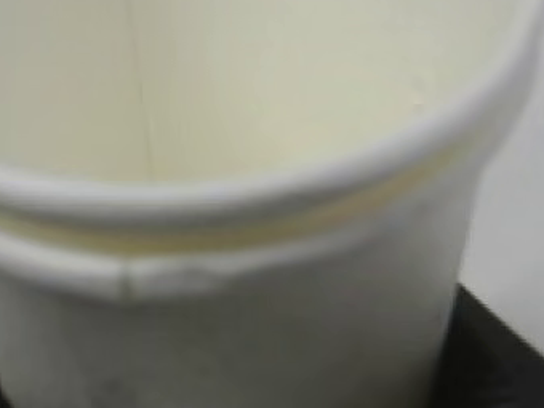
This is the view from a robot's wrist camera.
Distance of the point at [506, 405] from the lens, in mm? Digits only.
83

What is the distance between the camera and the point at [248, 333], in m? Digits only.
0.064

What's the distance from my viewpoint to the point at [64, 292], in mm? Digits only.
61

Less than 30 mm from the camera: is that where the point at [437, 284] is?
No

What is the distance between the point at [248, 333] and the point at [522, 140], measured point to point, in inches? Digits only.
10.5

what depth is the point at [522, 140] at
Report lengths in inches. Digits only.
12.1

